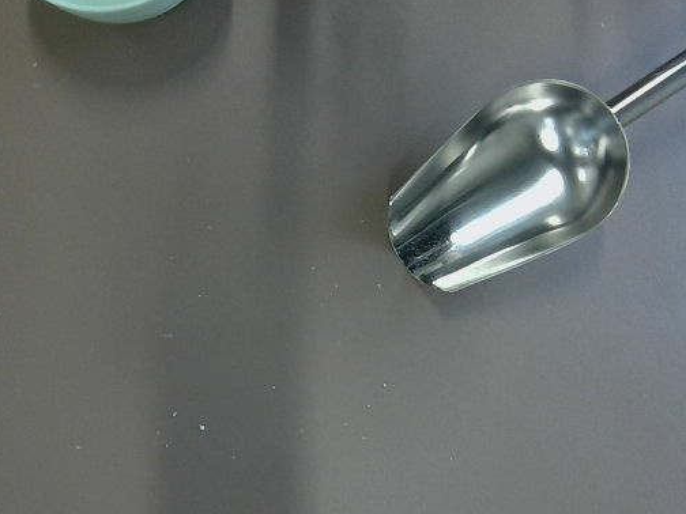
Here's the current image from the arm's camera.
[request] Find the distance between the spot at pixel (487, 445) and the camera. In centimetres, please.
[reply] 38.5 centimetres
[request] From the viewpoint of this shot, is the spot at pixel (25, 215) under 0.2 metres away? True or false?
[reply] false
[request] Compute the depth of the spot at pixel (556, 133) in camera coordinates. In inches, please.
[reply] 14.4 inches
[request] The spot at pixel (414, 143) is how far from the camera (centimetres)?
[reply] 40.7 centimetres
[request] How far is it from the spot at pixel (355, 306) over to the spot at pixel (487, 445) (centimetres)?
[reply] 11.9 centimetres
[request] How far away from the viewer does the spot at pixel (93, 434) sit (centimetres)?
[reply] 39.9 centimetres
